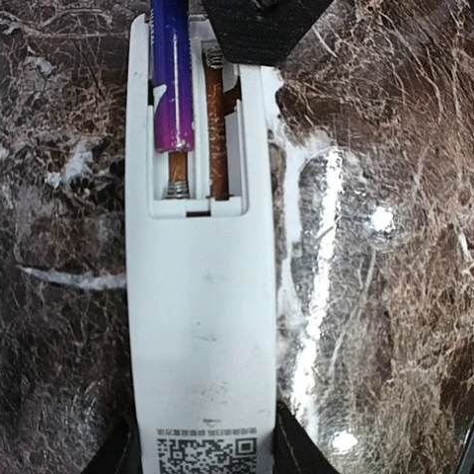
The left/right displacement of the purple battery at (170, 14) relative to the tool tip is 11 mm to the left.
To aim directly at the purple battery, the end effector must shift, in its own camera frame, up.
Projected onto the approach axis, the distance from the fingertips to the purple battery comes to 31 mm.
